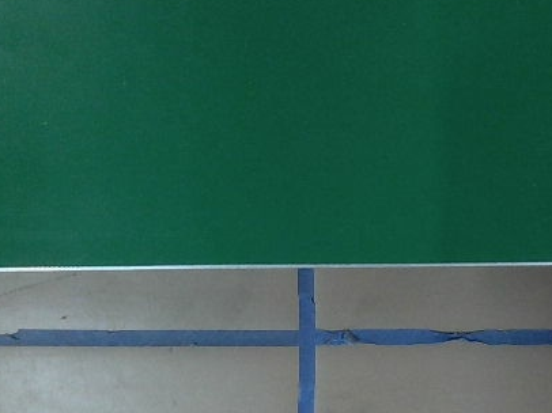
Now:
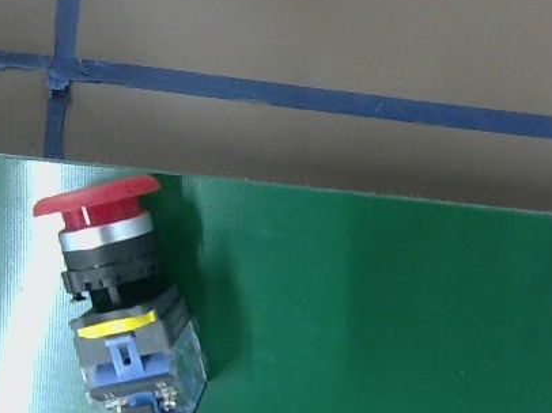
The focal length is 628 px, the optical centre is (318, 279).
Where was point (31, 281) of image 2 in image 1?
out of view
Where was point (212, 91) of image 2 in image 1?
out of view
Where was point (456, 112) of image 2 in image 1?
out of view
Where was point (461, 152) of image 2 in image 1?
out of view
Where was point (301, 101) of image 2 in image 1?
out of view
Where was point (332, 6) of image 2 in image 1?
out of view
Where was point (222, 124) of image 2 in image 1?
out of view
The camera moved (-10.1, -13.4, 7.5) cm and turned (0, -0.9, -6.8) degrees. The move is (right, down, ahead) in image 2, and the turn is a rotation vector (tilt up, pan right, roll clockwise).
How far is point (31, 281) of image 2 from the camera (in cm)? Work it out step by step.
Match in image 1: out of view, so can't triangulate
Estimated depth ≈ 22.4 cm
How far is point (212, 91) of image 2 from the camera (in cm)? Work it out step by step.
Match in image 1: out of view, so can't triangulate
Estimated depth ≈ 28.1 cm
